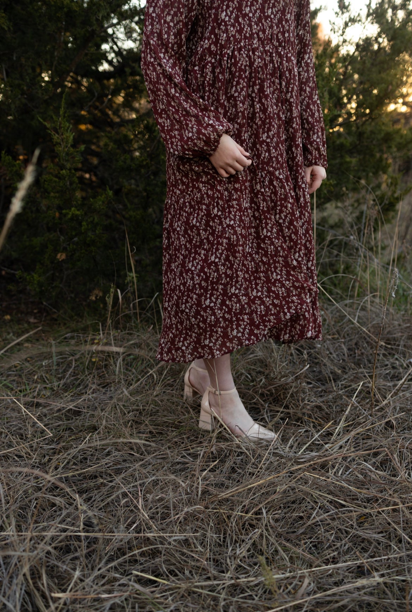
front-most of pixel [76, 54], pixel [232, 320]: pixel [232, 320]
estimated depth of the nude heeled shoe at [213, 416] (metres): 1.74
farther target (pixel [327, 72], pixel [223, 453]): pixel [327, 72]
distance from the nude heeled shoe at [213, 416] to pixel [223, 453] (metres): 0.11
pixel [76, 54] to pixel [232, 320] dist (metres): 1.24
